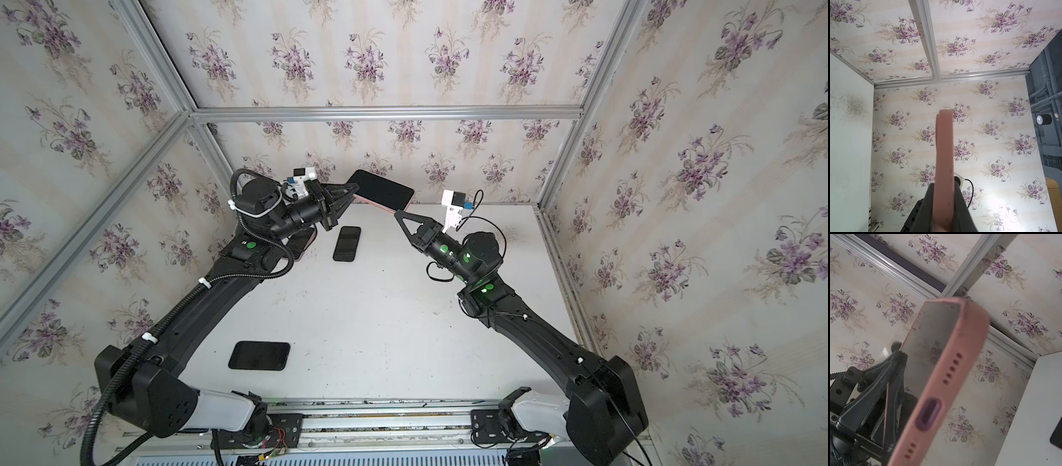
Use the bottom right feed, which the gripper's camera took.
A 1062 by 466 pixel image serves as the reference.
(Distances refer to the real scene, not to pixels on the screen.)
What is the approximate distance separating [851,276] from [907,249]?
220mm

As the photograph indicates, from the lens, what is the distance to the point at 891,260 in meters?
0.795

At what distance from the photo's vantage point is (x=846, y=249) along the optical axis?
77.2 cm

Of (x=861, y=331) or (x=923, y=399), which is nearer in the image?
(x=923, y=399)

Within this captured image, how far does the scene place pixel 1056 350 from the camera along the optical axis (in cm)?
82.5

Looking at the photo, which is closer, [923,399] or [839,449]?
[923,399]

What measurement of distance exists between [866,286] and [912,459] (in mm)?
792

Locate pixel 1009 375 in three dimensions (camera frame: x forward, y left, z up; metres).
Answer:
(0.899, -0.213, -0.084)

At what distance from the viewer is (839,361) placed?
2.293 feet

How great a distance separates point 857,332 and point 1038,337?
1.960 feet

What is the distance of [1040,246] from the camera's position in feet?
1.953

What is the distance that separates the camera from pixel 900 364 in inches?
7.57

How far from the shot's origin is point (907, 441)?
3.04 inches

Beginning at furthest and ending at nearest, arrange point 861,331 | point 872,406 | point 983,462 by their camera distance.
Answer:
point 983,462 > point 861,331 > point 872,406

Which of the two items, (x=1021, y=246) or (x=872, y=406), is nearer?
(x=872, y=406)

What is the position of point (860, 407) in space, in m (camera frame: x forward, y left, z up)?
(0.201, 0.080, -0.050)

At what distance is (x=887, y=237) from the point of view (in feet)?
2.570

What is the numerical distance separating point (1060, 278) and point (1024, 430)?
0.393 meters

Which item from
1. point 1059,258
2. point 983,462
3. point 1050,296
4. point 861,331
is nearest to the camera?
point 1059,258

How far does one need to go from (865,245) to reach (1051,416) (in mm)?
759

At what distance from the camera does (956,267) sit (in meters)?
0.770

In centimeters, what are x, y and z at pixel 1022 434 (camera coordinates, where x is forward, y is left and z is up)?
(72.1, -20.3, -22.6)

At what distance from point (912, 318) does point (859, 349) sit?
0.217 m
